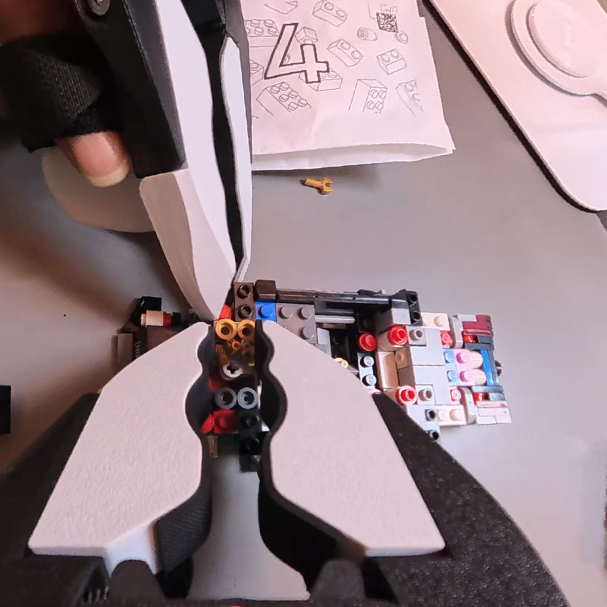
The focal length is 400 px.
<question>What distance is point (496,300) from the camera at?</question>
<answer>240 millimetres</answer>
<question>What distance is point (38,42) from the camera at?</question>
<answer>92 millimetres</answer>
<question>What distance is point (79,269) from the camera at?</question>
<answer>151 millimetres</answer>
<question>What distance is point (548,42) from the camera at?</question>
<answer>326 millimetres</answer>
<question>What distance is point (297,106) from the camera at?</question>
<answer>207 millimetres</answer>
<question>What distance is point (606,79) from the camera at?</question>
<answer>347 millimetres</answer>
